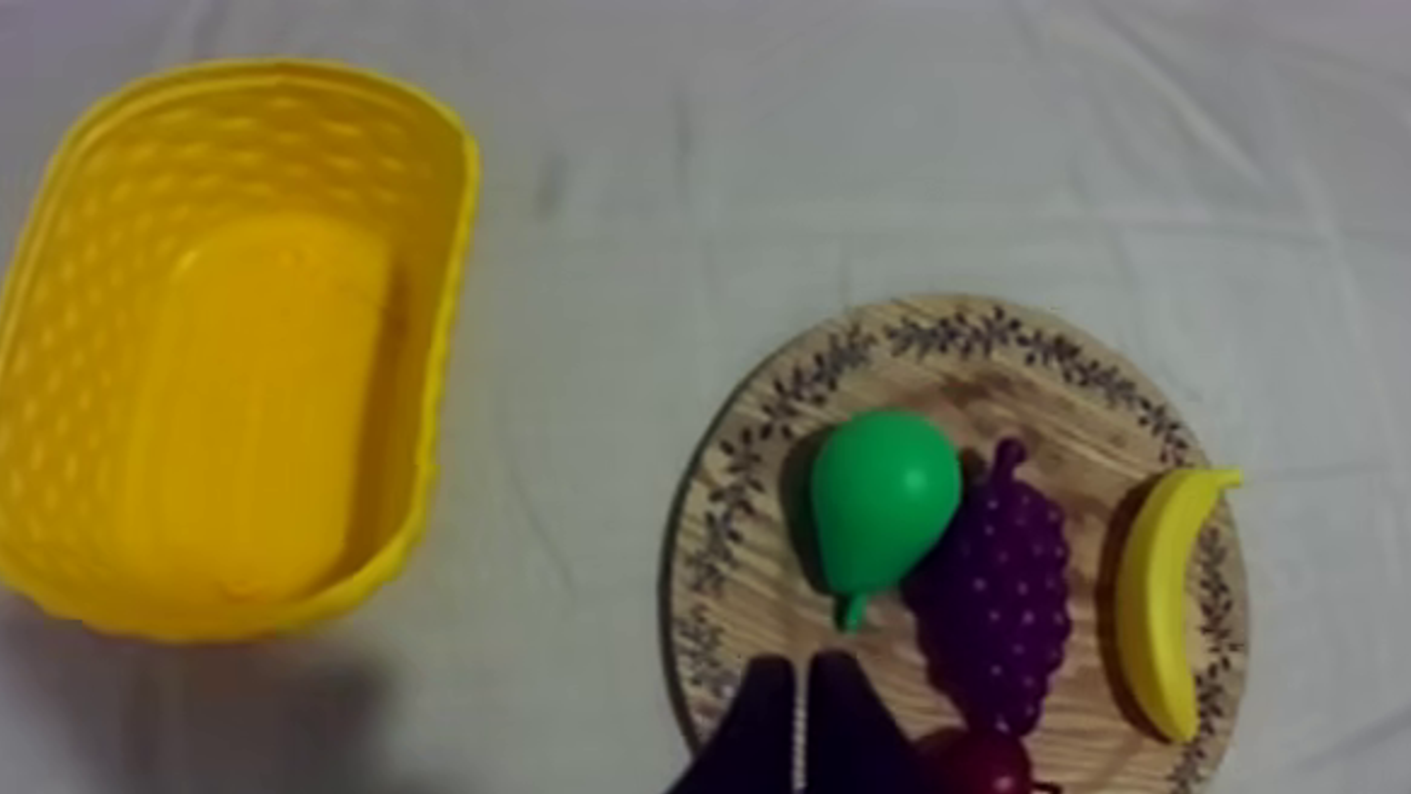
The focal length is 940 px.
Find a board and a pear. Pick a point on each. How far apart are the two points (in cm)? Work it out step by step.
Board: at (715, 533), depth ≈ 42.4 cm
Pear: at (882, 497), depth ≈ 39.6 cm
Offset in the image plane ≈ 7.4 cm
Depth offset = 42.4 - 39.6 = 2.8 cm
Distance = sqrt(offset in the image plane^2 + depth offset^2) = sqrt(7.4^2 + 2.8^2) = 7.9 cm
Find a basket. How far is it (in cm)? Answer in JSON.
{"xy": [206, 340], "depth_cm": 38.8}
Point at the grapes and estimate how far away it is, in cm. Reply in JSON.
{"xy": [1000, 594], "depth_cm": 41.0}
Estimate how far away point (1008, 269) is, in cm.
51.9
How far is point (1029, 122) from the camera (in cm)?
55.8
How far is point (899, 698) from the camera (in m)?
0.432
